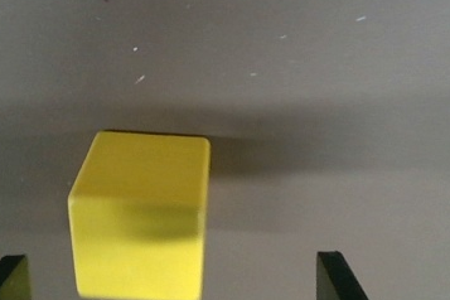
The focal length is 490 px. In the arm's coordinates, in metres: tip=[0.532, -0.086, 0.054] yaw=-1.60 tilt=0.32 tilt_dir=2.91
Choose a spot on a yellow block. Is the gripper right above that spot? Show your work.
Yellow block: at (136, 198)
Spot straight below the gripper: (180, 221)
Error right in the image ≈ -0.017 m
Error up in the image ≈ 0.008 m
Image right, in the arm's axes = (cos(yaw), sin(yaw)) = (cos(-1.60), sin(-1.60)) = (-0.029, -1.000)
Image up, in the arm's axes = (-sin(yaw), cos(yaw)) = (1.000, -0.029)
Move = error right * image right + error up * image up = -0.017 * (-0.029, -1.000) + 0.008 * (1.000, -0.029) = (0.008, 0.017) m
Goal = tip + move = (0.532, -0.086) + (0.008, 0.017) = (0.540, -0.069) m
Distance to move = sqrt(0.008^2 + 0.017^2) = 0.019 m
Lined up (within 0.02 m)? 0.019 < 0.02, so yes
